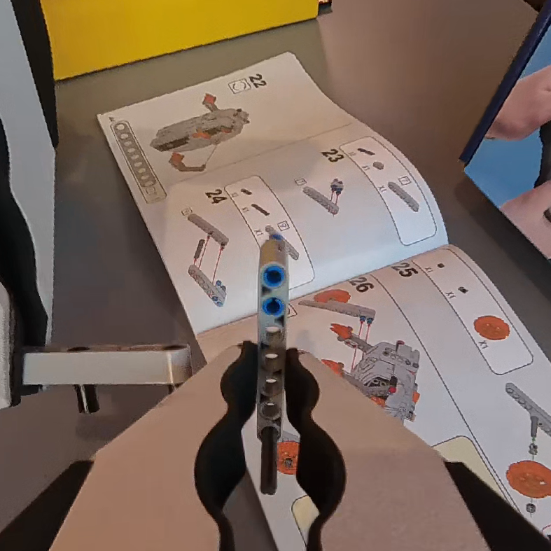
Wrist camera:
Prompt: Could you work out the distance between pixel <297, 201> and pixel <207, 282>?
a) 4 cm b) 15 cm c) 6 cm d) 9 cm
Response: c) 6 cm

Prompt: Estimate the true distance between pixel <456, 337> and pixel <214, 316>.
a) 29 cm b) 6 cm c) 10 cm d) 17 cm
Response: c) 10 cm

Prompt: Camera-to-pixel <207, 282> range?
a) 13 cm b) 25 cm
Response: b) 25 cm

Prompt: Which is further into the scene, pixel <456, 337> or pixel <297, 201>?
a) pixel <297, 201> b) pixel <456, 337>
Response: a) pixel <297, 201>

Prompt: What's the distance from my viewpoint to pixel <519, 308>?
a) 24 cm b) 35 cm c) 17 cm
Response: a) 24 cm

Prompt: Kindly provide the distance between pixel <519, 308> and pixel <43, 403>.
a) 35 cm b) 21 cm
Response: b) 21 cm

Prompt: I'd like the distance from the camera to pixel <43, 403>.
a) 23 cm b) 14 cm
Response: a) 23 cm

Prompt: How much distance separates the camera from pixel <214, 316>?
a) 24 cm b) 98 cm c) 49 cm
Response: a) 24 cm

